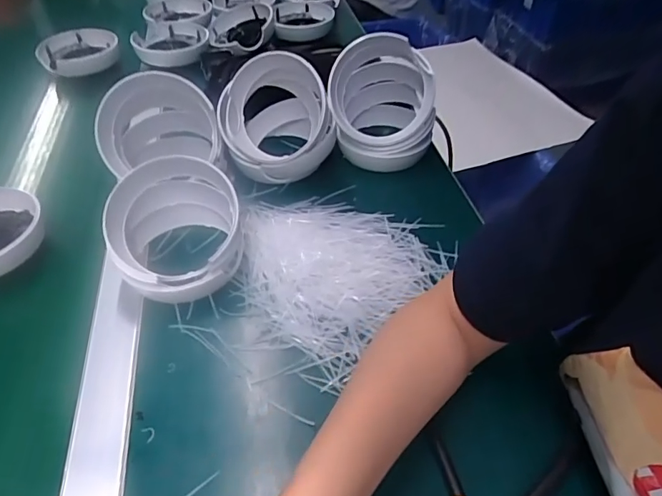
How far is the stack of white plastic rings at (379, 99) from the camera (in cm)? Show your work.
Edges: (381, 32), (381, 172)
True span ≈ 16.7 cm
Apparent span = 172 − 32 = 140 px
Focal length ≈ 470 px
Distance from the camera = focal length × true span / apparent span = 470 × 16.7 / 140 = 56.1 cm
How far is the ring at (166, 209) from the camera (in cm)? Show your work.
Edges: (172, 155), (172, 303)
True span ≈ 13.9 cm
Apparent span = 303 − 155 = 148 px
Distance from the camera = focal length × true span / apparent span = 470 × 13.9 / 148 = 44.1 cm
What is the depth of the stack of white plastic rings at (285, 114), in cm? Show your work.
Edges: (276, 50), (276, 184)
True span ≈ 15.7 cm
Apparent span = 184 − 50 = 134 px
Distance from the camera = focal length × true span / apparent span = 470 × 15.7 / 134 = 55.1 cm
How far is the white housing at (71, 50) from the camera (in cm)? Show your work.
Edges: (36, 58), (119, 45)
True span ≈ 13.6 cm
Apparent span = √((119 − 36)² + (58 − 45)²) = 84 px
Distance from the camera = focal length × true span / apparent span = 470 × 13.6 / 84 = 76.1 cm
